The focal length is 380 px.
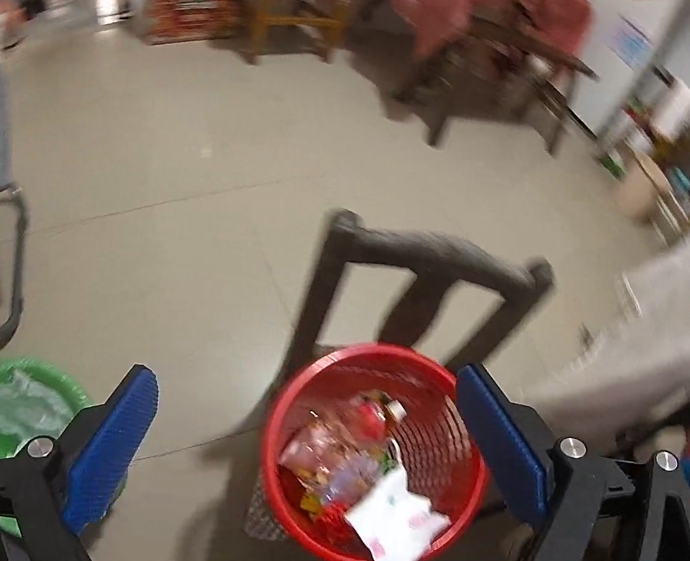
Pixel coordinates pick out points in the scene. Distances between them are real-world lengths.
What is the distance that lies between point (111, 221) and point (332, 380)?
0.761m

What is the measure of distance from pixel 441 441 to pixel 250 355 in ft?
1.584

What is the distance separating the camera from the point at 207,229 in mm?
886

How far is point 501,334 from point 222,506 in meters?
0.558

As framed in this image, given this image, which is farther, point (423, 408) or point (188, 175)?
point (188, 175)

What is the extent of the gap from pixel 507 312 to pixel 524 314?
20mm

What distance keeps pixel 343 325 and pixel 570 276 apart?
872 millimetres

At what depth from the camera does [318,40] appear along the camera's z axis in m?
1.594

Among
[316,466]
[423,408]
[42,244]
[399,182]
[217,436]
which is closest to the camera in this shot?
[316,466]

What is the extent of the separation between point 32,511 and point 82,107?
1439mm

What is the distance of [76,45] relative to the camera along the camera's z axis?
1211 millimetres

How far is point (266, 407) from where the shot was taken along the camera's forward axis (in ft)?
2.328

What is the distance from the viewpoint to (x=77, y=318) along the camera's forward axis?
0.674 metres

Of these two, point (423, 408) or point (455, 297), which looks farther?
point (455, 297)

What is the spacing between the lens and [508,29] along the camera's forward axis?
3.863 ft

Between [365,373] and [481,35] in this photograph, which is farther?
[481,35]

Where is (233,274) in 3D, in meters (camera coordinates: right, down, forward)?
(-0.253, -0.013, 0.841)

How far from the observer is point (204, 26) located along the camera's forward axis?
1.347 metres

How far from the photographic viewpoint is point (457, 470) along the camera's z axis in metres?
0.343

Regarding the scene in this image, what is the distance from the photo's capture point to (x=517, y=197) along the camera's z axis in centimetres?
132.1

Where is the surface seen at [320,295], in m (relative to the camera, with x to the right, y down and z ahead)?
(-0.024, 0.014, 0.372)

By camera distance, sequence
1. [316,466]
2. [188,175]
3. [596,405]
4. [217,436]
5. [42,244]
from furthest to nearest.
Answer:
[188,175]
[42,244]
[217,436]
[316,466]
[596,405]

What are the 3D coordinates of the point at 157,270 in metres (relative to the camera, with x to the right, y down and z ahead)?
(-0.421, -0.020, 0.790)
